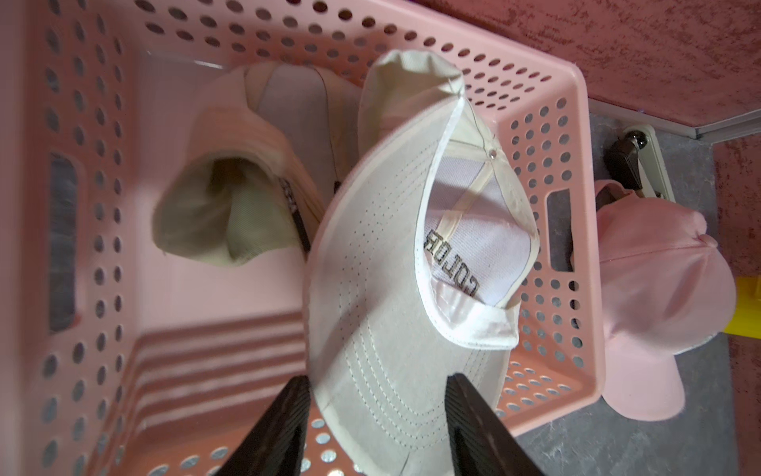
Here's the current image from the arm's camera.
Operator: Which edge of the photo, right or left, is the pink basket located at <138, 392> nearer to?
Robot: left
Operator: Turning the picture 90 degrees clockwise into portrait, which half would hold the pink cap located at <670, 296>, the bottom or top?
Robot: bottom
